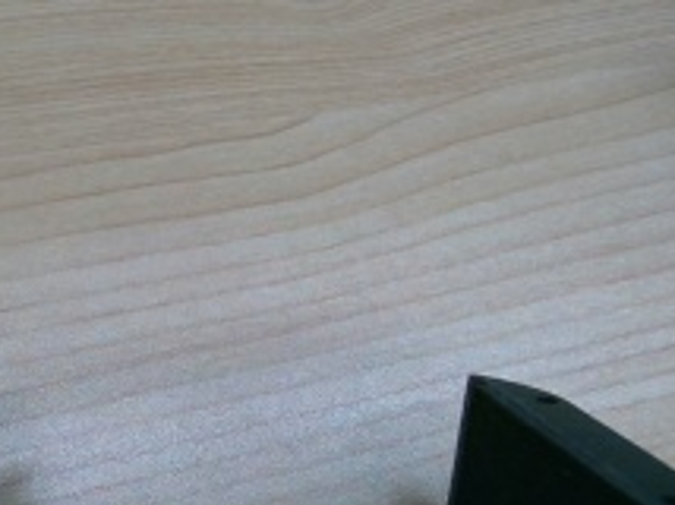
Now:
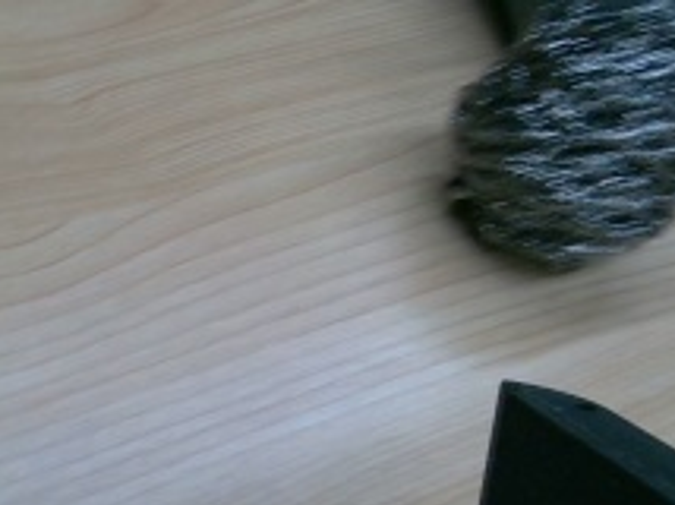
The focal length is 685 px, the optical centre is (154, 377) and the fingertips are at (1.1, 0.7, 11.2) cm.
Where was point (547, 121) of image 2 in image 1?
out of view
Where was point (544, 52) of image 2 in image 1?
out of view
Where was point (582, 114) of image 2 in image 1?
out of view
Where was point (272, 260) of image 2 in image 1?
[583, 182]
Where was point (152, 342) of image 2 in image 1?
[431, 268]
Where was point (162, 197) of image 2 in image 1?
[433, 95]
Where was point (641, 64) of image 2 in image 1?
out of view
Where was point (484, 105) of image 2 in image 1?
out of view
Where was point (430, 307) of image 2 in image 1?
out of view
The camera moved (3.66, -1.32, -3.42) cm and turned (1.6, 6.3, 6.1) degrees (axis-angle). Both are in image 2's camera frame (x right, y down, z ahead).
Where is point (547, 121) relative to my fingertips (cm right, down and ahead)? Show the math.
Same point in image 1: out of view, so can't triangulate
Depth by eye ~ 16.1 cm
Right of the camera = (x - centre x) * depth / focal length = (547 - 154) * 16.1 / 685 = 9.2 cm
Down from the camera = (y - centre y) * depth / focal length = (121 - 377) * 16.1 / 685 = -6.0 cm
From the fingertips = (right, down, depth) - fingertips = (9.2, -6.0, 16.1) - (1.1, 0.7, 11.2) = (8.1, -6.7, 4.9) cm
Between the fingers? no
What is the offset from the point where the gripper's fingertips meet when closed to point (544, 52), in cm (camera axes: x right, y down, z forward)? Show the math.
Same point in image 1: out of view, so can't triangulate
Depth by eye ~ 16.1 cm
Right of the camera = (x - centre x) * depth / focal length = (544 - 154) * 16.1 / 685 = 9.2 cm
Down from the camera = (y - centre y) * depth / focal length = (52 - 377) * 16.1 / 685 = -7.6 cm
From the fingertips = (right, down, depth) - fingertips = (9.2, -7.6, 16.1) - (1.1, 0.7, 11.2) = (8.1, -8.3, 4.9) cm
Between the fingers? no
